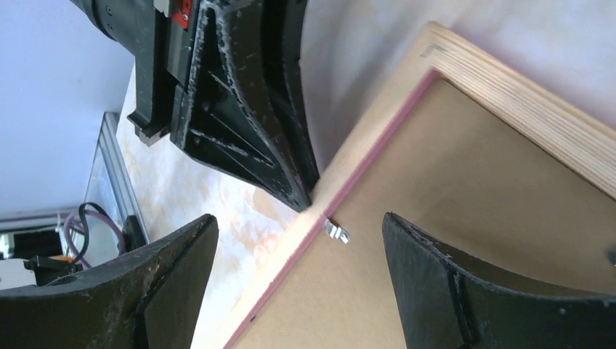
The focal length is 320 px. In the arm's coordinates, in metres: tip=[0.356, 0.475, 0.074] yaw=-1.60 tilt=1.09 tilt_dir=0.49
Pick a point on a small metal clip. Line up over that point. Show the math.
Small metal clip: pixel (334, 230)
Where the gripper would land: (352, 213)
Error right in the picture ≈ -0.013 m
Error up in the picture ≈ -0.011 m
Picture right, in the arm's axes = (cos(yaw), sin(yaw)) = (cos(-1.60), sin(-1.60)) = (-0.029, -1.000)
Picture up, in the arm's axes = (-sin(yaw), cos(yaw)) = (1.000, -0.029)
Move = error right × picture right + error up × picture up = -0.013 × (-0.029, -1.000) + (-0.011) × (1.000, -0.029) = (-0.011, 0.013) m
Target = tip + move = (0.356, 0.475) + (-0.011, 0.013) = (0.345, 0.488) m
Length of the move = √((-0.011)² + 0.013²) = 0.017 m
Lined up to begin with (within 0.02 m)? 0.017 < 0.02, so yes
